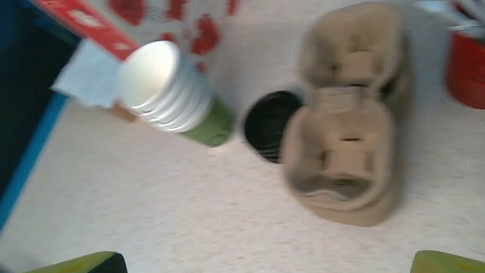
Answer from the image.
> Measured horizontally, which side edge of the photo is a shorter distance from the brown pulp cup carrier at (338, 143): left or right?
right
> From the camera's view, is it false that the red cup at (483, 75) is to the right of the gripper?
no
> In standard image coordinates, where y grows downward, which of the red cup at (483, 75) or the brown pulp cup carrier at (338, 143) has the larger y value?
the brown pulp cup carrier
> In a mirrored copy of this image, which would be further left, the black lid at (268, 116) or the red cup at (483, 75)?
the red cup
